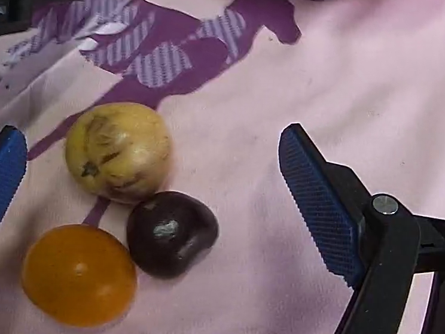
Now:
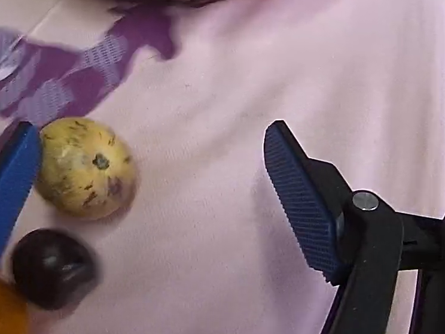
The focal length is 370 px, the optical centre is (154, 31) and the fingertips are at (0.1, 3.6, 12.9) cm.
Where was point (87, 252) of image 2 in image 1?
[212, 218]
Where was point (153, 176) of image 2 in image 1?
[265, 153]
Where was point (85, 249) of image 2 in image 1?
[211, 214]
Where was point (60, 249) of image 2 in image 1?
[185, 213]
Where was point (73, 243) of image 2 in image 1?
[200, 207]
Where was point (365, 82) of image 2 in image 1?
out of view
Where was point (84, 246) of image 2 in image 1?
[205, 213]
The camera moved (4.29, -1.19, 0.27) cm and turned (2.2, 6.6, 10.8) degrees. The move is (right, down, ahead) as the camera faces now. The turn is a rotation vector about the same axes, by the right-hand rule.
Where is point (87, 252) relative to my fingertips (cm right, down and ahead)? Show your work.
Match in image 1: (212, 218)
Lens distortion: too large to triangulate
Estimated depth ≈ 11.3 cm
Right of the camera ≈ -2.4 cm
Down from the camera ≈ 7.9 cm
From the fingertips = (right, down, depth) − fingertips = (-2.4, 7.9, 11.3) − (0.1, 3.6, 12.9) = (-2.5, 4.3, -1.6) cm
Is that point where the fingertips would close? no
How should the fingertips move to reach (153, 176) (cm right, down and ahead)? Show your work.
Match in image 1: (265, 153)
Lens distortion: too large to triangulate
Estimated depth ≈ 14.7 cm
Right of the camera ≈ -0.1 cm
Down from the camera ≈ 6.1 cm
From the fingertips = (right, down, depth) − fingertips = (-0.1, 6.1, 14.7) − (0.1, 3.6, 12.9) = (-0.2, 2.5, 1.8) cm
Is that point where the fingertips would close? no
